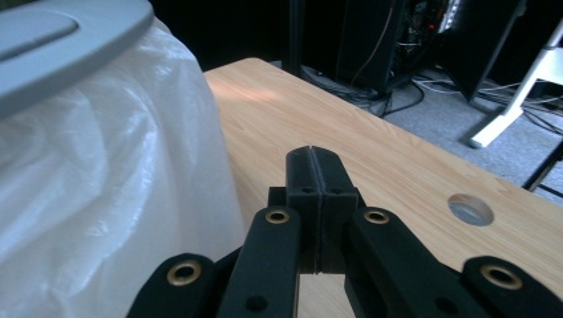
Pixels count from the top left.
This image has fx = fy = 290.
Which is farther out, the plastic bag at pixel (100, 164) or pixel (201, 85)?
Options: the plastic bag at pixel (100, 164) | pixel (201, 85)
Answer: pixel (201, 85)
